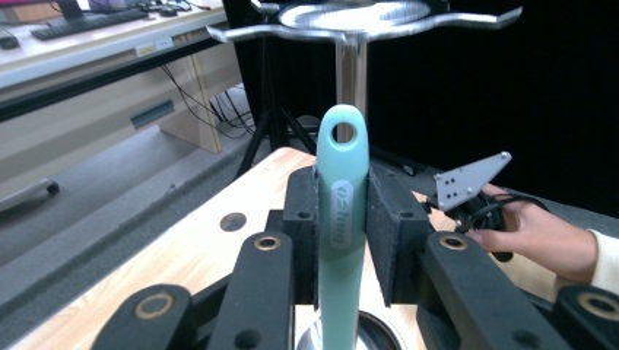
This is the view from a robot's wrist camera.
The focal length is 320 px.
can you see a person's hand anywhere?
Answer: yes, on the right
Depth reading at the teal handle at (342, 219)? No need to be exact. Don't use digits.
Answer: eleven centimetres
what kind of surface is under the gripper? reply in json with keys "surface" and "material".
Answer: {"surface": "table", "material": "light wood"}
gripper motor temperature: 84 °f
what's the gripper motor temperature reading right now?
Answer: the gripper motor is reading 84 °f.
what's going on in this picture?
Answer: a black gripper is holding a utensil by its handle above a light wooden table, next to a metal stand, while someone's hand holds a device with a metal plate off to the right.
